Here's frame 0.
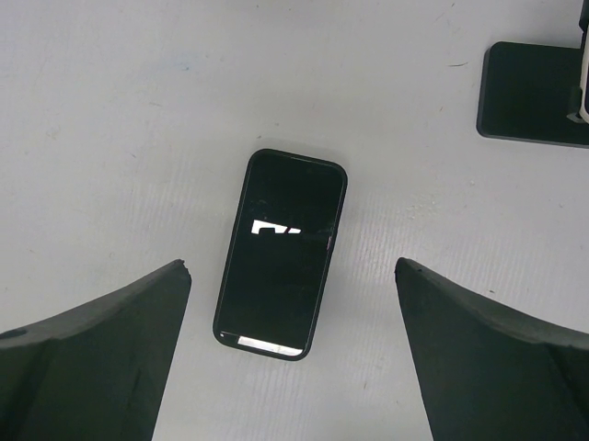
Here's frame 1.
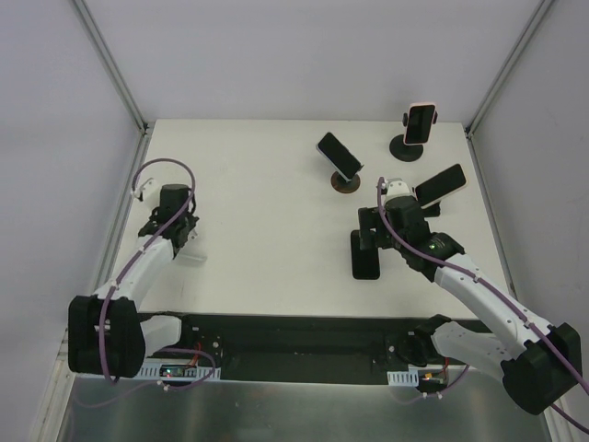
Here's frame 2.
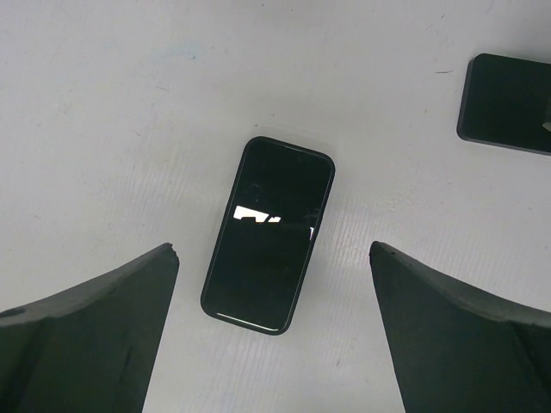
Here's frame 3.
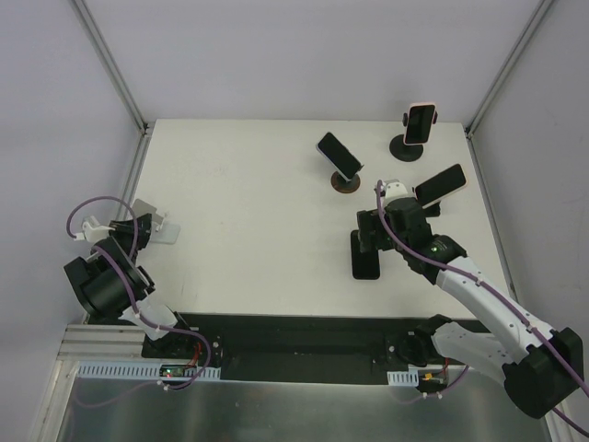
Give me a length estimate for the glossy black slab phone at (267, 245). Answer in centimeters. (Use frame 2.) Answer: 15.0 centimetres
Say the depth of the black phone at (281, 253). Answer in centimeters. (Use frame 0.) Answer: 26.6 centimetres
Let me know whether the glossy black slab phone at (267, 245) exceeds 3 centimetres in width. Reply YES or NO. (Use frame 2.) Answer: YES
